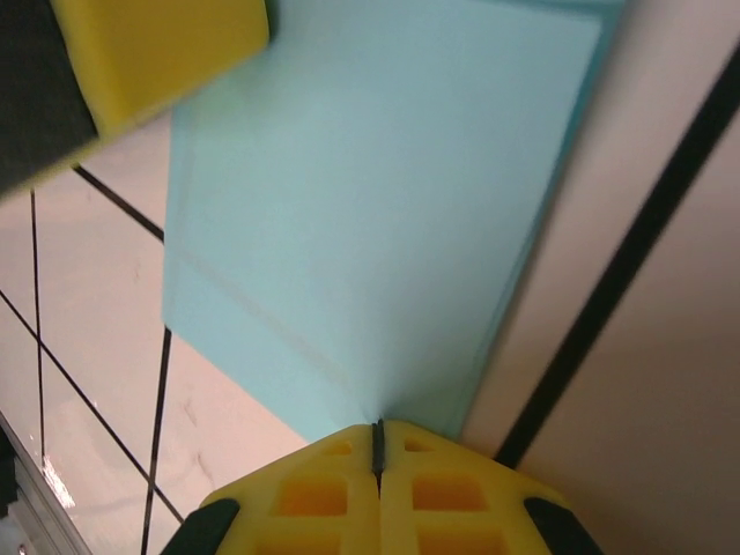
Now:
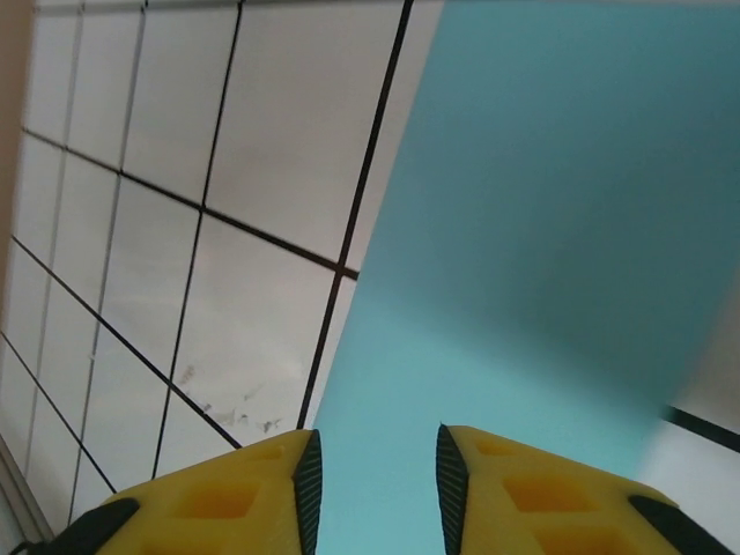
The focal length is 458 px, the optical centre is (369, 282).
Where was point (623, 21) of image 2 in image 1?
out of view
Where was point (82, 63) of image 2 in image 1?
out of view
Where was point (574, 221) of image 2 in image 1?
out of view
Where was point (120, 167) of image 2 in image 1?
out of view
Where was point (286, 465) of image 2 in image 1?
on the gripper
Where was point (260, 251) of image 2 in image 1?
out of view
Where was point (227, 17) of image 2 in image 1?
out of view
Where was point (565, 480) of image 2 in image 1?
on the gripper
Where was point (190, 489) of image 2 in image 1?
on the gripper
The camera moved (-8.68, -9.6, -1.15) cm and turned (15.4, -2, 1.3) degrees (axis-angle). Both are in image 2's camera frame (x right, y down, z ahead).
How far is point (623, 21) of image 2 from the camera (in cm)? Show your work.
Match in image 1: out of view, so can't triangulate
Depth by eye ≈ 11.6 cm
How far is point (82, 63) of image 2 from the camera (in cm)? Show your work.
Match in image 1: out of view, so can't triangulate
Depth by eye ≈ 32.8 cm
